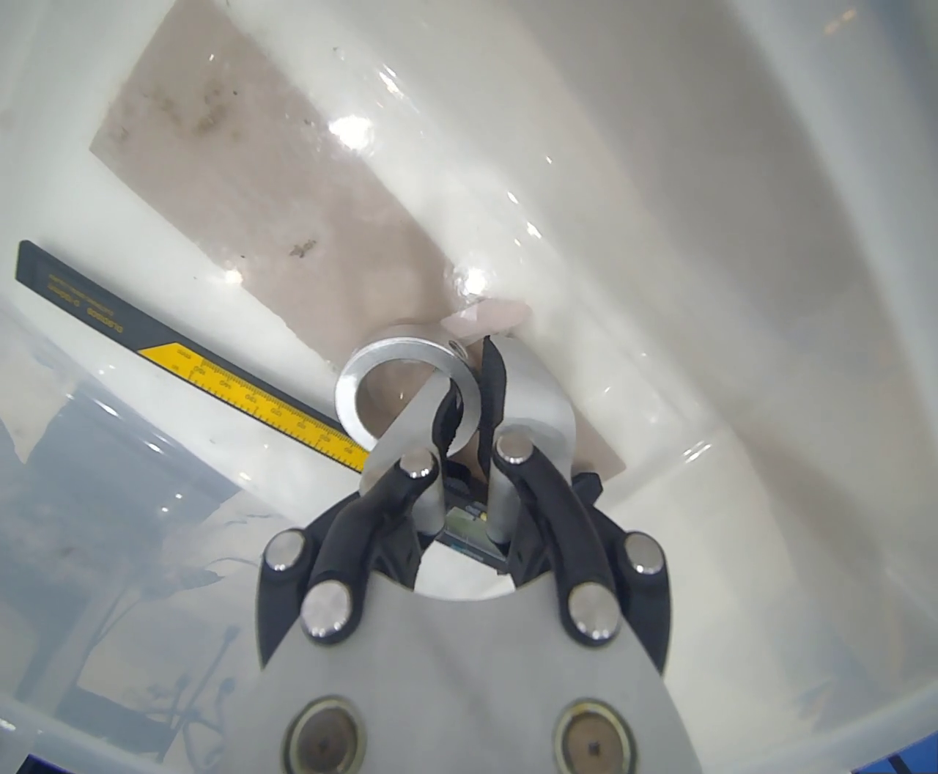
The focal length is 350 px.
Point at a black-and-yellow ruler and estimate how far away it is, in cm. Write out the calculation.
Position in the image: (212, 377)
Opposite edges: (178, 376), (197, 344)
Size in the image = sqrt((197 - 178)**2 + (376 - 344)**2) = 37 px
Physical size ~ 1.3 cm
Depth = focal length * physical size / size in the image = 350 * 1.3 / 37 = 12.3 cm
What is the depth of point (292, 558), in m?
0.067
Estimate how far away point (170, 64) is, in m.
0.083
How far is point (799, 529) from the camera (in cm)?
16.0
